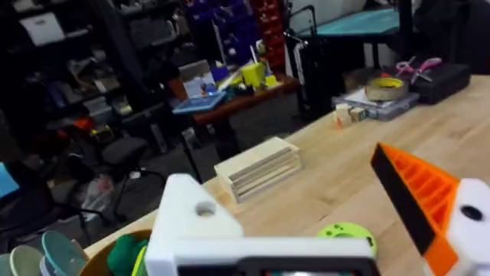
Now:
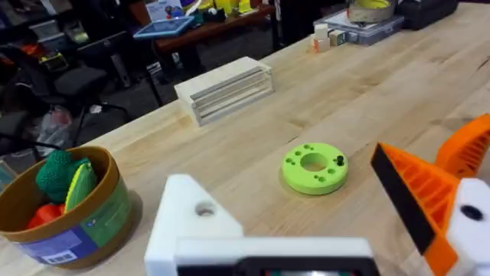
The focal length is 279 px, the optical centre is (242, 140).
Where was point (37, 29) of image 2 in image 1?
[89, 105]
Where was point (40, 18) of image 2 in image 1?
[93, 96]
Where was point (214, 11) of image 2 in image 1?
[244, 87]
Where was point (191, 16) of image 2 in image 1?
[223, 91]
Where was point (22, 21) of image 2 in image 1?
[78, 99]
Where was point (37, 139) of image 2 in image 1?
[82, 205]
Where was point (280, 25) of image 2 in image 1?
[304, 91]
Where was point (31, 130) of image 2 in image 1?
[77, 196]
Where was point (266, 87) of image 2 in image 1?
[295, 164]
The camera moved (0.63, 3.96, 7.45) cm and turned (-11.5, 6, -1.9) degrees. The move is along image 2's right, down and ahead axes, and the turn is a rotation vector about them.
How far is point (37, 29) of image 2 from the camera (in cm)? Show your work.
Same point in image 1: (89, 105)
Lens distortion: small
Corrected for the turn = (89, 105) rotated by (11.5, -6, 1.9) degrees = (42, 35)
Shift in y = 35 - 29 = 6 px, too small to triangulate
Depth by eye ≈ 309.3 cm
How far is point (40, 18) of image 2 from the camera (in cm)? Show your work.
Same point in image 1: (93, 96)
Lens distortion: small
Corrected for the turn = (93, 96) rotated by (11.5, -6, 1.9) degrees = (45, 24)
Shift in y = 24 - 18 = 6 px, too small to triangulate
Depth by eye ≈ 307.2 cm
